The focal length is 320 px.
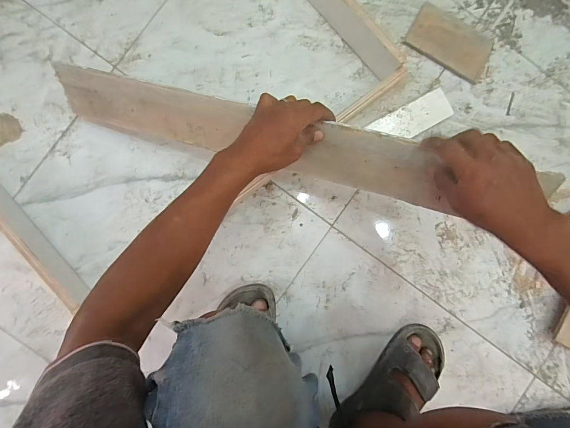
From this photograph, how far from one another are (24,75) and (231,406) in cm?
68.4

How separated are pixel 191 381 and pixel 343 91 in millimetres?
550

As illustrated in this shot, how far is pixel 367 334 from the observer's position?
2.010 ft

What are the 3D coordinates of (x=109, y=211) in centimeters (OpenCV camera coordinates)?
(-31.6, -0.5, 58.3)

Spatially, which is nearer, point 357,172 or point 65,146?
point 357,172

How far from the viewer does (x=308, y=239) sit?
0.608 meters

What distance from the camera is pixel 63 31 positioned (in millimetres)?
586

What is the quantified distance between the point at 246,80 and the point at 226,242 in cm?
30.5

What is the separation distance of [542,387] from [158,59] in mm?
966

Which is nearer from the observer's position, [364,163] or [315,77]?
[364,163]

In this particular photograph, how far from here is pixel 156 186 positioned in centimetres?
59.6

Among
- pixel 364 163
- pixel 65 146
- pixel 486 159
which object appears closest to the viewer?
pixel 486 159

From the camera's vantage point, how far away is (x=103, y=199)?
58.6 centimetres

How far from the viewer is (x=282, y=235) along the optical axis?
606 mm

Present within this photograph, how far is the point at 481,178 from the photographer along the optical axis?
310 millimetres

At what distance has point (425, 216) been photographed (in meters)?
0.612

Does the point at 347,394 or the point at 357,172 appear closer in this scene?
the point at 357,172

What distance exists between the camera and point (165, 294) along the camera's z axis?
341mm

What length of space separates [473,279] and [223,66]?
2.050 feet

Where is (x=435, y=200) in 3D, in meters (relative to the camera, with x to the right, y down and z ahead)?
(0.197, -0.018, 0.418)

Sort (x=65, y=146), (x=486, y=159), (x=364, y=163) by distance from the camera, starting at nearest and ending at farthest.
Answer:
(x=486, y=159) < (x=364, y=163) < (x=65, y=146)

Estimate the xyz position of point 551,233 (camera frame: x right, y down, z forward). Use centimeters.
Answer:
(25.0, 1.8, 29.9)

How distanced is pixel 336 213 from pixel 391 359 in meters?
0.281
